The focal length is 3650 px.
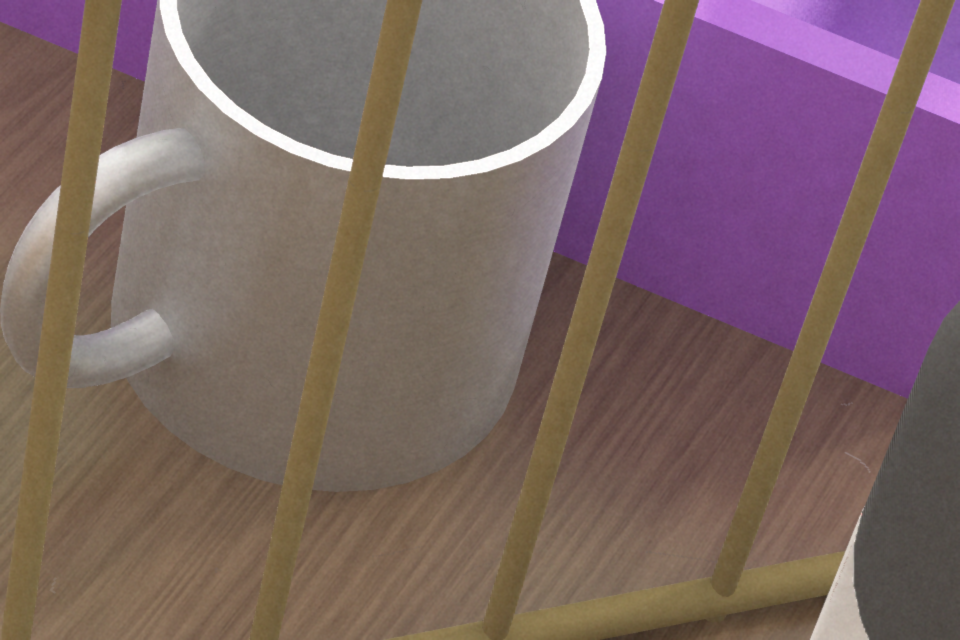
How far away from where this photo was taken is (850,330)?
0.744 m

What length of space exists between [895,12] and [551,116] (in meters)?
0.150

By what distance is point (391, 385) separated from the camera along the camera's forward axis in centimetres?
68.6

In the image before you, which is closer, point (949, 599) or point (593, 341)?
point (949, 599)

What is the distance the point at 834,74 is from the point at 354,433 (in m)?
0.115

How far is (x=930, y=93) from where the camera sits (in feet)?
2.301

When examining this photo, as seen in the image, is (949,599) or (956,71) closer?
(949,599)

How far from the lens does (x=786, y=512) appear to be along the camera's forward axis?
0.724 m

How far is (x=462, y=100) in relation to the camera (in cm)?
72.9

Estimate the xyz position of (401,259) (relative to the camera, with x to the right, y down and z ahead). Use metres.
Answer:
(-0.014, -0.011, 0.659)

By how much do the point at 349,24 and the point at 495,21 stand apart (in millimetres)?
32

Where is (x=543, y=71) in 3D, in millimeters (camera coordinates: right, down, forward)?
(12, -48, 703)

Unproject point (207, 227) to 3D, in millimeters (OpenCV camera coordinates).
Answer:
(-50, -17, 667)

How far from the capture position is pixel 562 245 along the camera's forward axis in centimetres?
75.8

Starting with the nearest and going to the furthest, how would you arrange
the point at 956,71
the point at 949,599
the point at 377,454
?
the point at 949,599, the point at 377,454, the point at 956,71

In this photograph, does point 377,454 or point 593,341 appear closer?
point 593,341

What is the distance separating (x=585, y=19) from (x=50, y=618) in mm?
149

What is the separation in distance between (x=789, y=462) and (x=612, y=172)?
6.9 centimetres

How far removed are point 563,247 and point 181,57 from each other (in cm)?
13.1

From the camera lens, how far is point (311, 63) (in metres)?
0.731

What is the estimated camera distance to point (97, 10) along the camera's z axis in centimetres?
51.6

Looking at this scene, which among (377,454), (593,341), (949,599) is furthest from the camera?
(377,454)

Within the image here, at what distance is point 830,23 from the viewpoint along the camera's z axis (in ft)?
2.687
